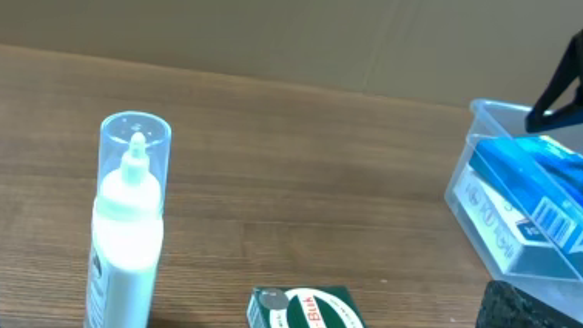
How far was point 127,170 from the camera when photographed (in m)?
0.19

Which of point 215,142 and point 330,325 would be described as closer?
point 330,325

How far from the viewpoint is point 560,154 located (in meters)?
0.45

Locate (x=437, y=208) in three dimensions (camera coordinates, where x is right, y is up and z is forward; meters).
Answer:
(0.133, -0.041, 0.482)

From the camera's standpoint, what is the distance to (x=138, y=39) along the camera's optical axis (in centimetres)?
56.9

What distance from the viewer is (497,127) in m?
0.43

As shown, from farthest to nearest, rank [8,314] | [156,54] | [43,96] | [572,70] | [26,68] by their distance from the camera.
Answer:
[156,54] → [26,68] → [43,96] → [572,70] → [8,314]

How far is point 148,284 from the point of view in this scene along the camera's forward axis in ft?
0.72

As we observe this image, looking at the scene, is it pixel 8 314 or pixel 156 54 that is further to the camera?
pixel 156 54

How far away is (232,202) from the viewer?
410 mm

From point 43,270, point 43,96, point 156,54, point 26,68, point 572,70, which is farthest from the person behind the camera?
point 156,54

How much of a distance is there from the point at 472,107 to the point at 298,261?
0.686ft

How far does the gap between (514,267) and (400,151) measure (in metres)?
0.18

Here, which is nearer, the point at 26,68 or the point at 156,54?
the point at 26,68

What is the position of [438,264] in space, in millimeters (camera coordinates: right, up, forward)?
(115, -78, 414)

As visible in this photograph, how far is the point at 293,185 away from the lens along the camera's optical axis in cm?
45.2

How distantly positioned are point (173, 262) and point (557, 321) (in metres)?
0.29

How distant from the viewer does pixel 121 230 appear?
20.1 cm

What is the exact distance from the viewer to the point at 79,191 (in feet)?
1.22

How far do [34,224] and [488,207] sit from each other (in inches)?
14.00

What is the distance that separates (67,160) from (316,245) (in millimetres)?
213

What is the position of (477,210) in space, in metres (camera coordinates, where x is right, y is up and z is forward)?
(0.159, -0.039, 0.454)

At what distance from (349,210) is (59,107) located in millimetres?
288
